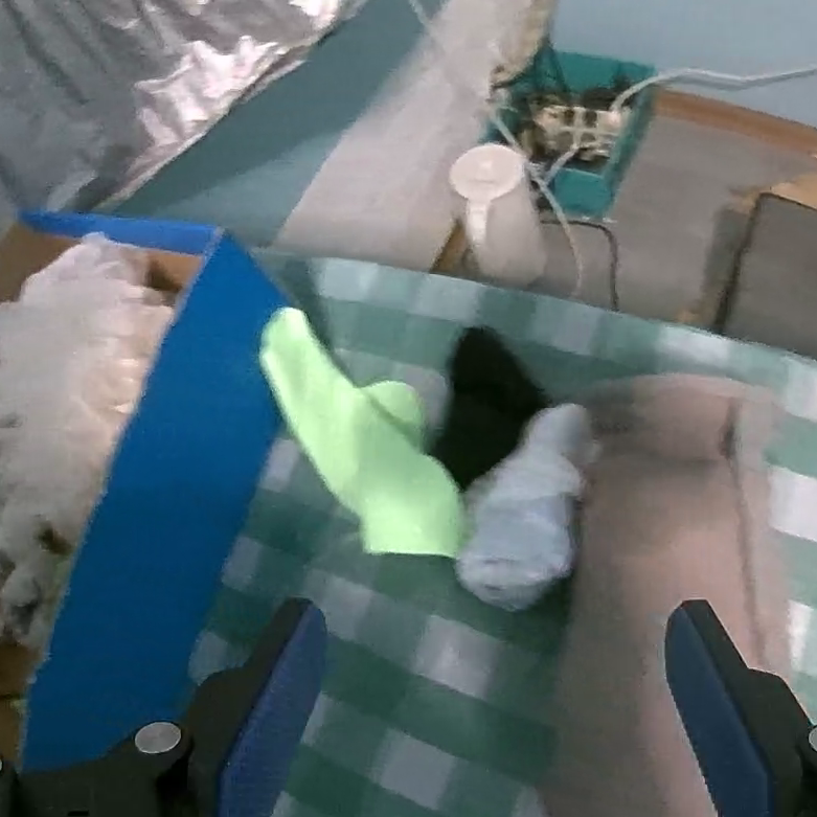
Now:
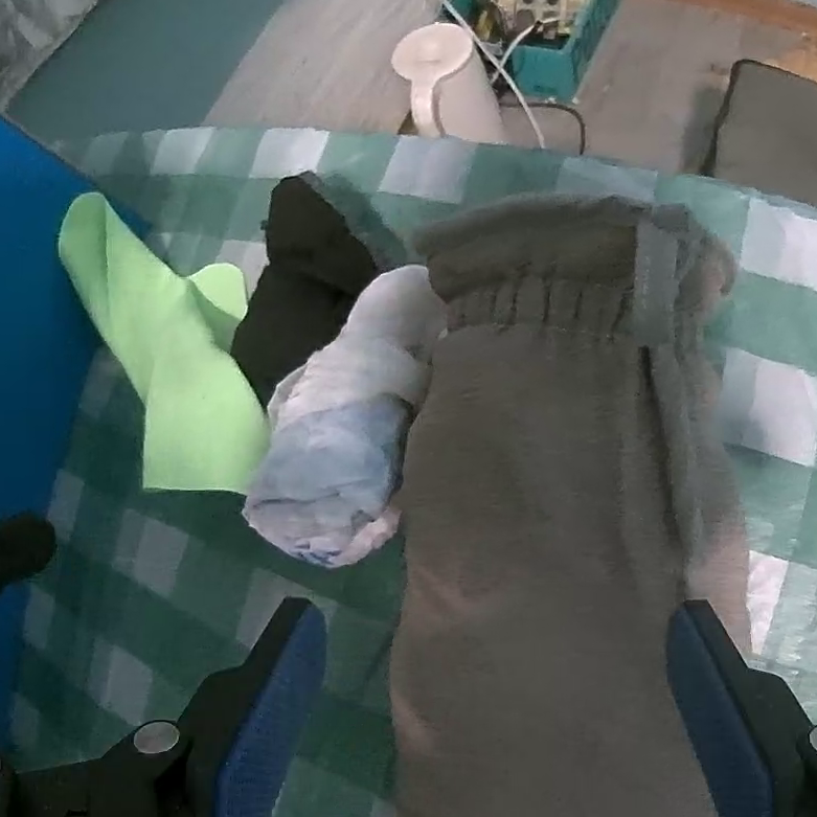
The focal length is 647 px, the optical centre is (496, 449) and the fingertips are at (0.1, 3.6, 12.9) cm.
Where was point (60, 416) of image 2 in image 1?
[243, 491]
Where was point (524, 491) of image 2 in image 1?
[660, 559]
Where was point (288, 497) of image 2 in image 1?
[506, 559]
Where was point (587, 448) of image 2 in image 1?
[698, 533]
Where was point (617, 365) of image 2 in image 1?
[717, 482]
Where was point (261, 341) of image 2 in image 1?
[459, 448]
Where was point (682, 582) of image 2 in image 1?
[752, 621]
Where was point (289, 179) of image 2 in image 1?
[473, 330]
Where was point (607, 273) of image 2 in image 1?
[713, 424]
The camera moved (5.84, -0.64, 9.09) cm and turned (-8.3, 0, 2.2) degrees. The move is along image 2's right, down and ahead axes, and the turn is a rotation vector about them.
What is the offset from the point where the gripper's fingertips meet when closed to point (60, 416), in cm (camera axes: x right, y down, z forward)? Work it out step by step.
Same point in image 1: (243, 491)
Lens distortion: too large to triangulate
Depth by eye ~ 24.1 cm
Right of the camera ~ -19.5 cm
Down from the camera ~ -1.5 cm
From the fingertips = (right, down, depth) - fingertips = (-19.5, -1.5, 24.1) - (0.1, 3.6, 12.9) = (-19.6, -5.1, 11.2) cm
Between the fingers? no
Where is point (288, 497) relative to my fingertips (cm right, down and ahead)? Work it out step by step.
Same point in image 1: (506, 559)
Lens distortion: small
Without the rotation = (506, 559) rotated by (8.3, 0, -2.2) degrees = (508, 464)
Parallax in x = 508 - 288 = 220 px
Pixels from centre = 508 - 496 = 12 px
Depth = (focal length * move right - pixels from centre * move ahead) / parallax = (647 * 5.84 - 12 * 9.09) / 220 = (3778.48 - 109.08) / 220 = 3669.4 / 220 = 16.7 cm
Right of the camera ~ -5.6 cm
Down from the camera ~ 1.3 cm
From the fingertips = (right, down, depth) - fingertips = (-5.6, 1.3, 16.7) - (0.1, 3.6, 12.9) = (-5.7, -2.3, 3.8) cm
Between the fingers? no
